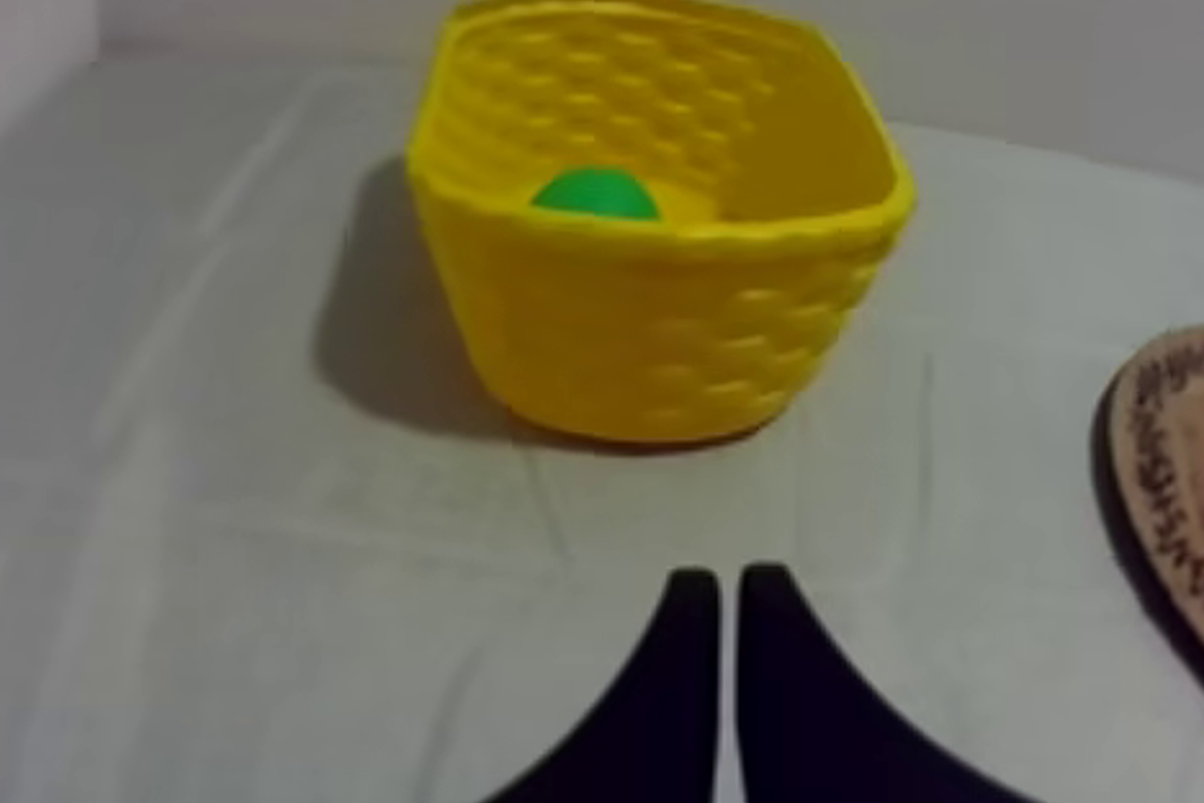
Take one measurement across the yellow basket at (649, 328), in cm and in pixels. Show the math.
Real size ~ 17.2 cm
Edge pixels: (409, 173), (879, 262)
Size in the image = sqrt((879 - 409)**2 + (262 - 173)**2) = 478 px
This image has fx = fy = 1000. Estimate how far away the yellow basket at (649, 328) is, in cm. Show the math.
Distance from the camera = focal length * real size / size in the image = 1000 * 17.2 / 478 = 36.0 cm
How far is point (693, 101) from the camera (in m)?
0.521
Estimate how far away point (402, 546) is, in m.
0.344
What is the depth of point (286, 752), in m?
0.272
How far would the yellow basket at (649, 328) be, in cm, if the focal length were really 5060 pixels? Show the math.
Distance from the camera = focal length * real size / size in the image = 5060 * 17.2 / 478 = 182.1 cm
